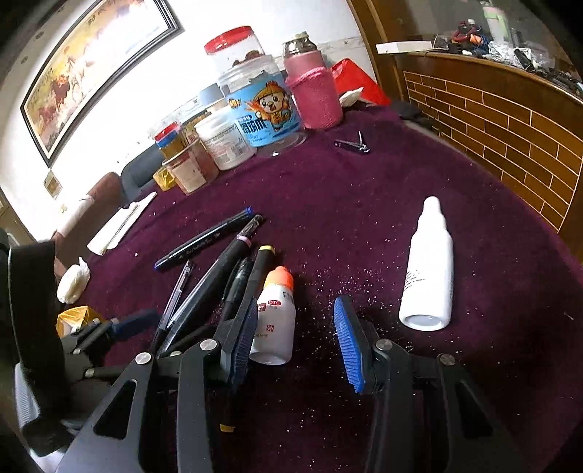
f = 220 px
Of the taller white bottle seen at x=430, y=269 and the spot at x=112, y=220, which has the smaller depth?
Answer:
taller white bottle seen at x=430, y=269
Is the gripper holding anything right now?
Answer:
No, its jaws are open and nothing is gripped between them.
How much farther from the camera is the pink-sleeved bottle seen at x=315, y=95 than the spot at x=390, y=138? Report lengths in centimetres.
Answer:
9
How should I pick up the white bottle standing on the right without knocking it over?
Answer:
Grip it gently around its body
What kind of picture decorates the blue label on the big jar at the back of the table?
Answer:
The blue label shows a cartoon animal character.
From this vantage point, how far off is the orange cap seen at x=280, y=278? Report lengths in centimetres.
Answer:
15
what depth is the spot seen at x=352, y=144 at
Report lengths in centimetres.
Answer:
26
